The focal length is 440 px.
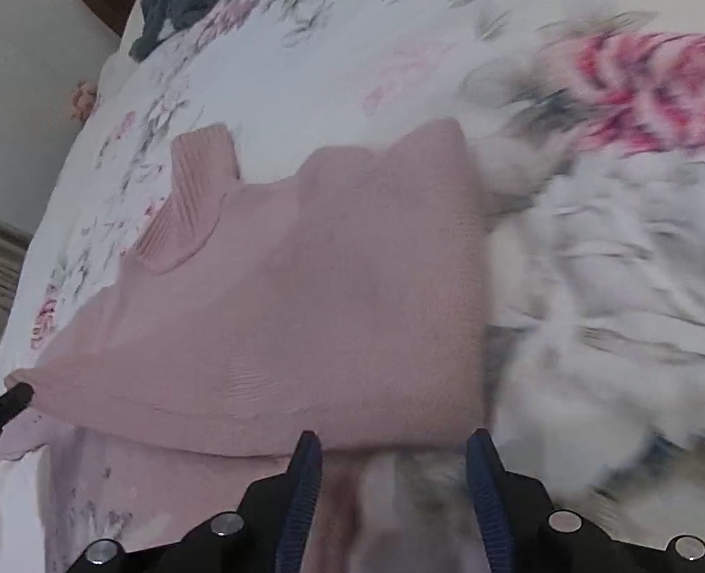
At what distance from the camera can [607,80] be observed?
15.2 cm

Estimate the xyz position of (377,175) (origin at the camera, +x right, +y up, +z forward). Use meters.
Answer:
(0.012, 0.054, 0.208)

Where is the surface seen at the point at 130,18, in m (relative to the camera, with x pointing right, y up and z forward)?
(-0.738, 0.881, 1.085)

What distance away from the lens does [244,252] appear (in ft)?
0.960

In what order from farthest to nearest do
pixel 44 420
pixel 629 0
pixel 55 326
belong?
pixel 55 326 → pixel 44 420 → pixel 629 0

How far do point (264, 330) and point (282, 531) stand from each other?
16.0 cm

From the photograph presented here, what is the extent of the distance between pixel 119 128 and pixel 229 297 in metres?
0.724

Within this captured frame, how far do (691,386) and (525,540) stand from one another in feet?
0.239

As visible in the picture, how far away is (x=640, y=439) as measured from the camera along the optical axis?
99 millimetres

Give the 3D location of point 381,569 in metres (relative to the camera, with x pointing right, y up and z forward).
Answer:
(0.009, -0.102, 0.133)

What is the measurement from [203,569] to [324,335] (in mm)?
139

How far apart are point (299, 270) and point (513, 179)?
0.384 feet

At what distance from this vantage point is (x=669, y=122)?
12.5 centimetres

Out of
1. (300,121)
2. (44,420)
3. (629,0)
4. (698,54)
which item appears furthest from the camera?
(44,420)

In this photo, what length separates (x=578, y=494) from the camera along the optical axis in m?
0.107

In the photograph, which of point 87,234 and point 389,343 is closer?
point 389,343

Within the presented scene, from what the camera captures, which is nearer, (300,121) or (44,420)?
(300,121)

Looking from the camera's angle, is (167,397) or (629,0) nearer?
(629,0)

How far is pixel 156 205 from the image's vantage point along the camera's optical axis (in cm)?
45.8

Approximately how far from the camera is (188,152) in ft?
1.301

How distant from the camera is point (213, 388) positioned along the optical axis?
0.239 metres

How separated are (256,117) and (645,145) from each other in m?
0.343

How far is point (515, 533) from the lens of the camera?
2.71 inches
